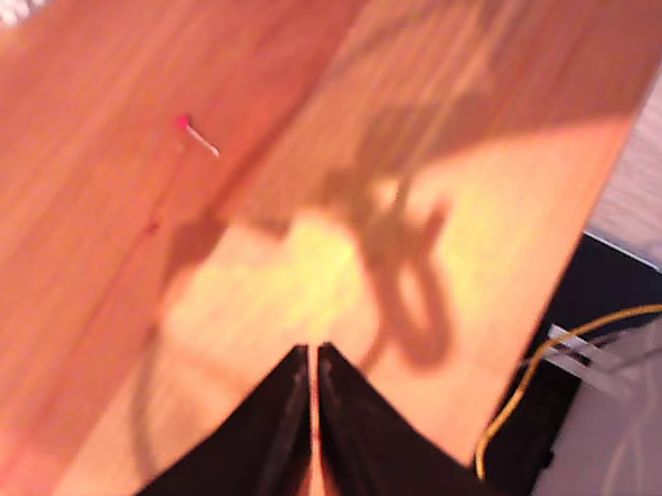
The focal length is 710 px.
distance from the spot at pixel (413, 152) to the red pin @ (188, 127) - 0.07 m.
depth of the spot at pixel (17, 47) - 0.21 m.
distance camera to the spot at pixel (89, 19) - 0.21 m.
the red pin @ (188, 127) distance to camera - 0.20 m.
